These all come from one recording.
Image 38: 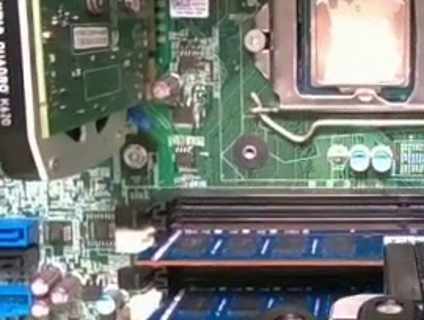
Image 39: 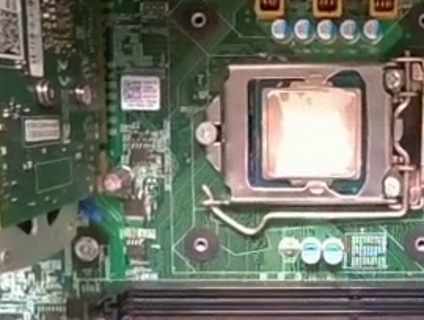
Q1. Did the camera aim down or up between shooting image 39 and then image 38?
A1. down

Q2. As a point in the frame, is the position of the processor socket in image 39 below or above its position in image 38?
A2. below

